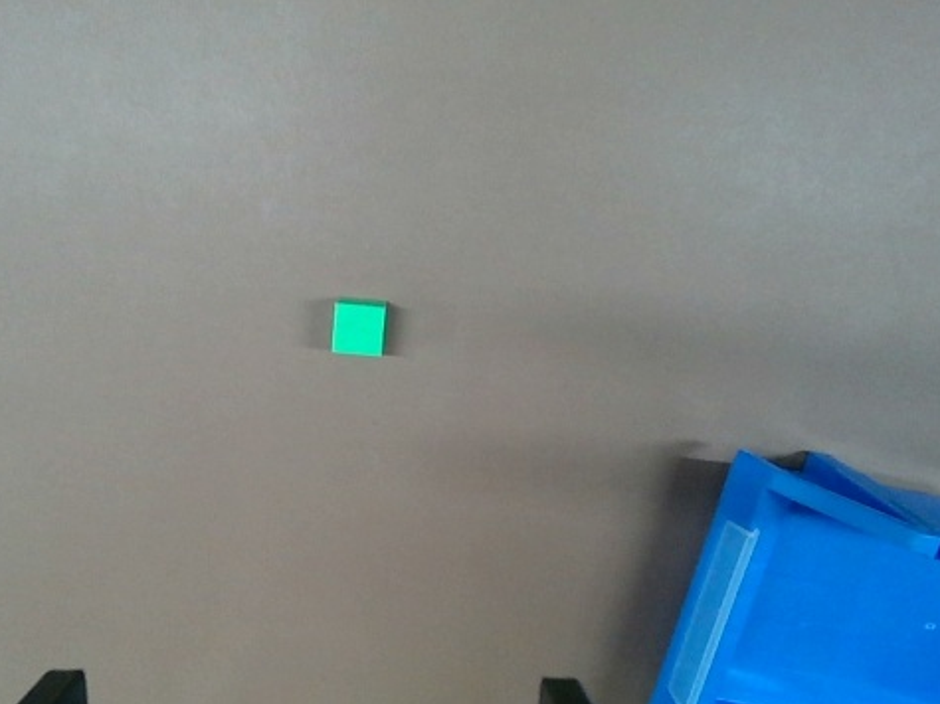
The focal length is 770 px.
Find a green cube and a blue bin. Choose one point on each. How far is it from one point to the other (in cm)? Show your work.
Green cube: at (359, 319), depth ≈ 53.6 cm
Blue bin: at (824, 685), depth ≈ 62.1 cm
Gap in the image plane ≈ 47.5 cm
Depth gap = 62.1 − 53.6 = 8.5 cm
Distance = √(gap in the image plane² + depth gap²) = √(47.5² + 8.5²) = 48.3 cm
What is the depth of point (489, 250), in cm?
54.5
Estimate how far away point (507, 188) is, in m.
0.533
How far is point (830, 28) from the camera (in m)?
0.496
